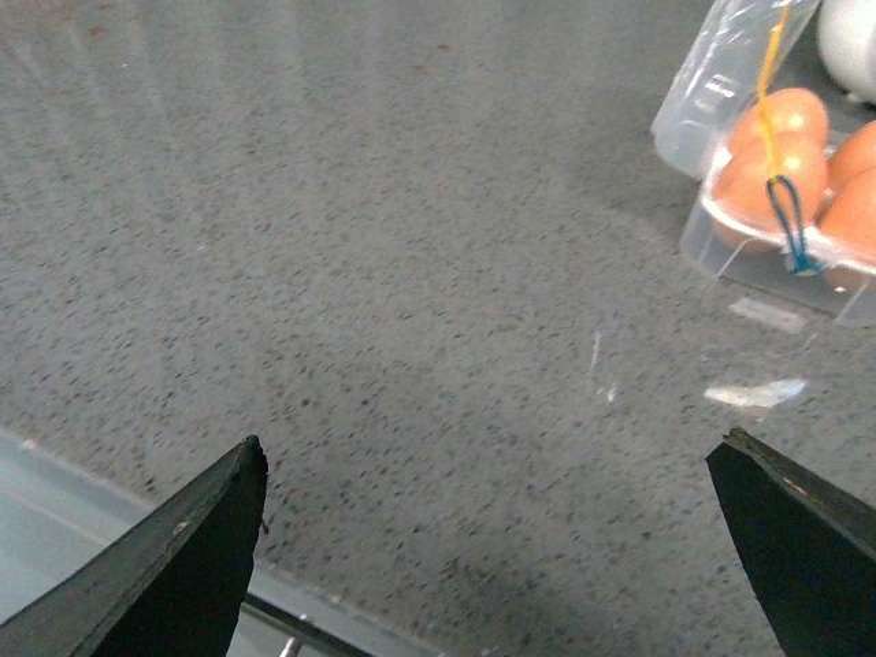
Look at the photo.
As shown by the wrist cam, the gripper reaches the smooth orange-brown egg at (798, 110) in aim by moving up.
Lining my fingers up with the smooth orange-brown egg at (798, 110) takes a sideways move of 6.2 in to the right.
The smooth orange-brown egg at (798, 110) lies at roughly 9.8 in from the camera.
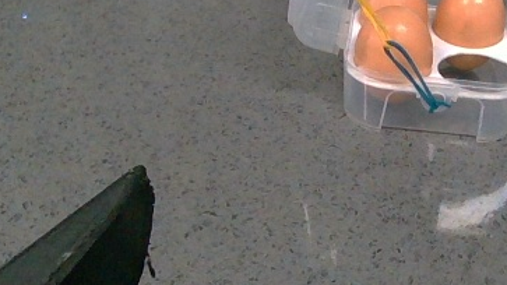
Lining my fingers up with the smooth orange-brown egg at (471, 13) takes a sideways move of 2.9 in to the right.
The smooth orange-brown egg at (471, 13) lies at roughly 12.7 in from the camera.
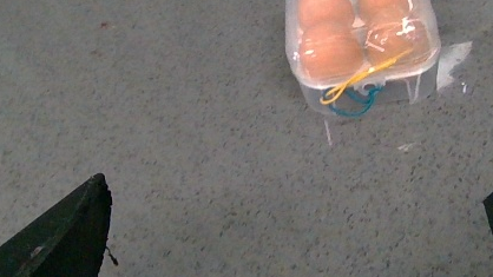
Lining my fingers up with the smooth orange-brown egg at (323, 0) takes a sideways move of 1.5 in to the right.
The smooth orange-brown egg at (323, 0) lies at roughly 13.2 in from the camera.
